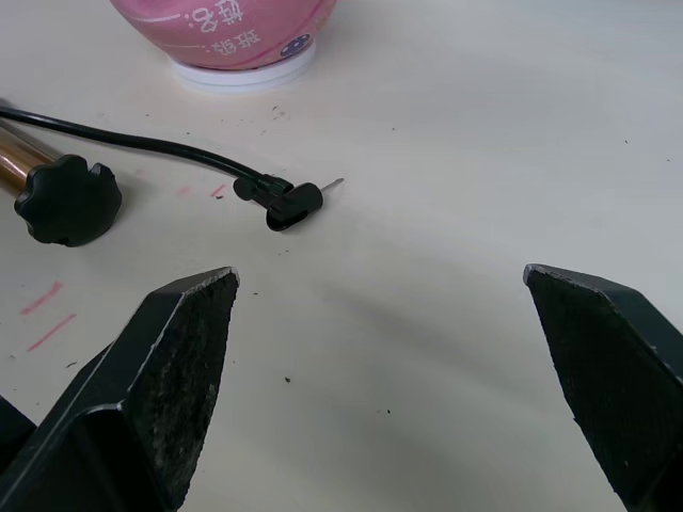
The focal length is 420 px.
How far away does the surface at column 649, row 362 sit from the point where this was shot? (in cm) That's 6.2 cm.
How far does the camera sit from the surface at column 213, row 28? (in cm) Depth: 25.2 cm.
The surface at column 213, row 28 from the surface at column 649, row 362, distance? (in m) Best guess: 0.274 m.
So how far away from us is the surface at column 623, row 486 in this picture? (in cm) The depth is 6.8 cm.
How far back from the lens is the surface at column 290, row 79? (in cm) 31.5 cm.
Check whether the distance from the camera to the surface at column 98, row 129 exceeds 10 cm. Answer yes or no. Yes.
